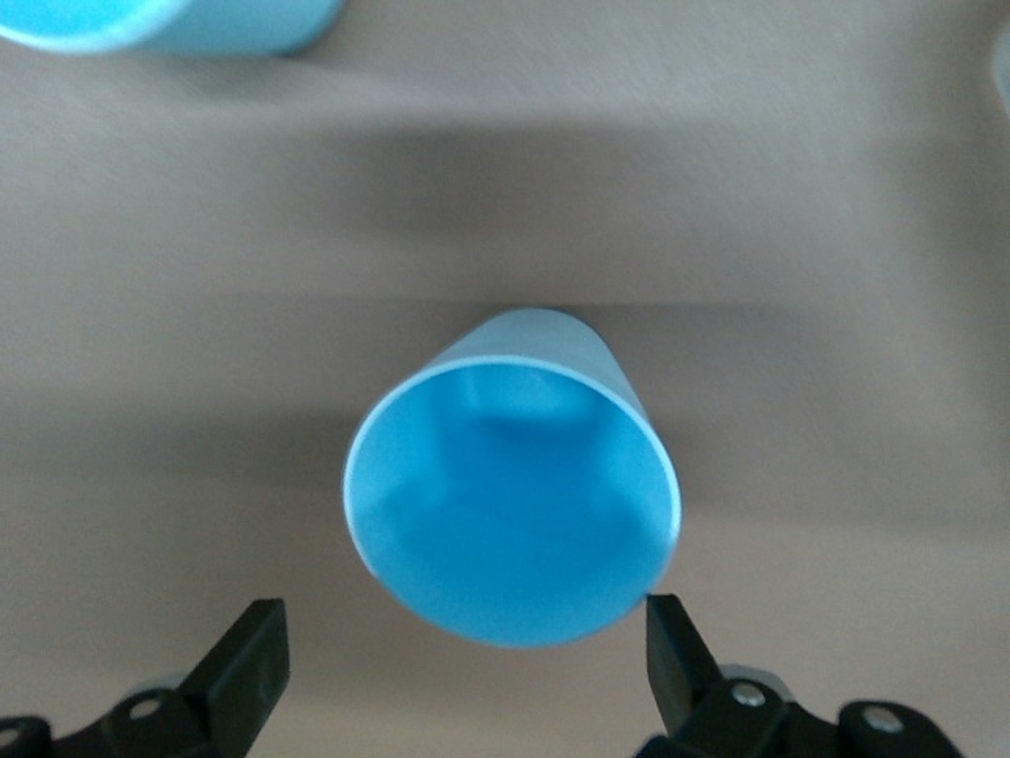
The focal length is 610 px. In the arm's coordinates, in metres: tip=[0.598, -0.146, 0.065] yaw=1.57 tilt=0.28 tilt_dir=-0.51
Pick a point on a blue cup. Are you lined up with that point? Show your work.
Blue cup: pixel (513, 496)
Spot straight below the gripper: (468, 603)
Gap right in the image ≈ 0.007 m
Gap up in the image ≈ 0.009 m
Image right, in the arm's axes = (cos(yaw), sin(yaw)) = (cos(1.57), sin(1.57)) = (0.001, 1.000)
Image up, in the arm's axes = (-sin(yaw), cos(yaw)) = (-1.000, 0.001)
Move = gap right × image right + gap up × image up = 0.007 × (0.001, 1.000) + 0.009 × (-1.000, 0.001) = (-0.009, 0.007) m
Target = tip + move = (0.598, -0.146) + (-0.009, 0.007) = (0.589, -0.139) m
Length of the move = √((-0.009)² + 0.007²) = 0.011 m
Lined up (within 0.02 m)? 0.011 < 0.02, so yes
